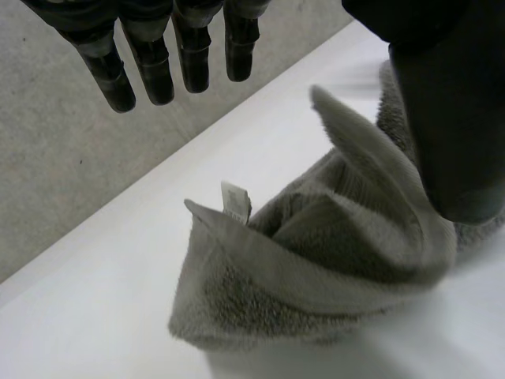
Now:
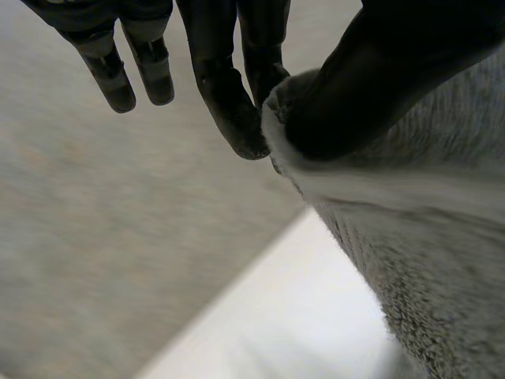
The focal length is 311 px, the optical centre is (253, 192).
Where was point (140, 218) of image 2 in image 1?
[15, 112]
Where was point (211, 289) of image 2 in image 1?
[102, 194]
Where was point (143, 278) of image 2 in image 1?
[23, 176]
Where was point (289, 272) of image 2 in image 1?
[169, 182]
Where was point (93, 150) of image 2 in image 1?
out of view
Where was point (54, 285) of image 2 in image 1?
out of view
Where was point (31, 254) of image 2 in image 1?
out of view
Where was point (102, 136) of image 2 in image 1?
out of view
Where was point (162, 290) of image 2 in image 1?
[47, 191]
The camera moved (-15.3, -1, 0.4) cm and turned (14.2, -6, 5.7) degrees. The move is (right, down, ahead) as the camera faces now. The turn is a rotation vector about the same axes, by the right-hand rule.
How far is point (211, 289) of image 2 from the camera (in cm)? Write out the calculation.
In image 1: (102, 194)
Lens distortion: small
Corrected for the turn = (102, 194) rotated by (-14.2, 6, -5.7) degrees = (140, 284)
Disparity in x = 140 − 211 = -71 px
Pixels from centre = 140 − 253 = -113 px
Depth = (focal length × move right − pixels from centre × move ahead) / disparity = (311 × (-15.3) − (-113) × 0.4) / (-71) = (-4758.3 − (-45.2)) / (-71) = -4713.1 / (-71) = 66.4 cm
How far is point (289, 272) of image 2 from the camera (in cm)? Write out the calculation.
In image 1: (169, 182)
Lens distortion: small
Corrected for the turn = (169, 182) rotated by (-14.2, 6, -5.7) degrees = (205, 266)
Disparity in x = 205 − 289 = -84 px
Pixels from centre = 205 − 253 = -48 px
Depth = (focal length × move right − pixels from centre × move ahead) / disparity = (311 × (-15.3) − (-48) × 0.4) / (-84) = (-4758.3 − (-19.2)) / (-84) = -4739.1 / (-84) = 56.4 cm
